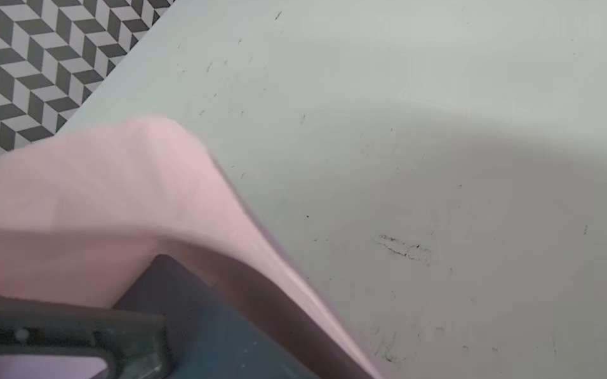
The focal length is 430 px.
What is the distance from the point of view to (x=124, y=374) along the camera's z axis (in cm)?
12.1

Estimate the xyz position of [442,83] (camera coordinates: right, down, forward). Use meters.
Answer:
(0.109, -0.076, 0.317)

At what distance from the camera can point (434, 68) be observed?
1.079ft

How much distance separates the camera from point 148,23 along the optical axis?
2.288 feet

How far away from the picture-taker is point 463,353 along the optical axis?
206 millimetres

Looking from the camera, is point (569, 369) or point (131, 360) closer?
point (131, 360)

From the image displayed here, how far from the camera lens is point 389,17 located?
0.397 m

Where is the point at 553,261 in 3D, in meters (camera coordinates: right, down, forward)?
(0.130, 0.035, 0.208)

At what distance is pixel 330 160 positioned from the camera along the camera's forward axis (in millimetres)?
326

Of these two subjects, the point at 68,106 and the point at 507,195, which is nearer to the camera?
the point at 507,195

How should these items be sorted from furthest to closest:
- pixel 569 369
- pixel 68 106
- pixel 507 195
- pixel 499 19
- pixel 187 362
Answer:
1. pixel 68 106
2. pixel 499 19
3. pixel 507 195
4. pixel 569 369
5. pixel 187 362

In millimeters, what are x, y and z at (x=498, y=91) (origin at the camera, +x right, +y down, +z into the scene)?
(139, -65, 287)

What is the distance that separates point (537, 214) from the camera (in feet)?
0.740

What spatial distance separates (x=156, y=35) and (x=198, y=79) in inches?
7.14

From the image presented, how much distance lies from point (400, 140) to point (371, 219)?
63mm

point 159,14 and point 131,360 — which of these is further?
point 159,14

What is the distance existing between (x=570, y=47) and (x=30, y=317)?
1.076ft

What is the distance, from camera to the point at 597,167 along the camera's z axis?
22.3 cm

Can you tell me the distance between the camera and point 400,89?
1.095 ft

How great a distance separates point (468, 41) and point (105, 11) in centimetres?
54.1

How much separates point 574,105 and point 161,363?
0.868 feet

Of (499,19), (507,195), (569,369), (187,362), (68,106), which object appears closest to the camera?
(187,362)

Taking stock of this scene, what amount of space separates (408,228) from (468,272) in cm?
4.6
